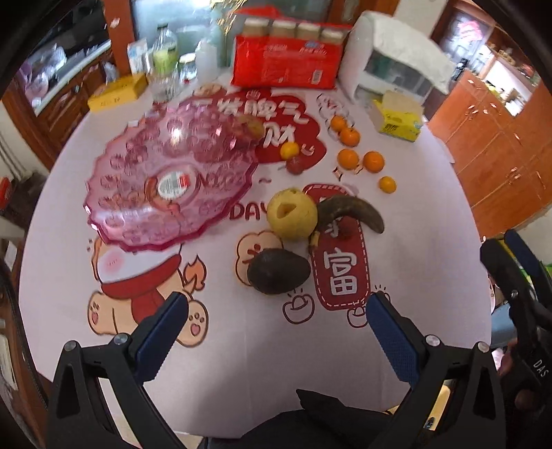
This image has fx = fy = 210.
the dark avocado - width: 2.3 in
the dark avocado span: 3.2 in
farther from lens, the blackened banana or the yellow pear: the blackened banana
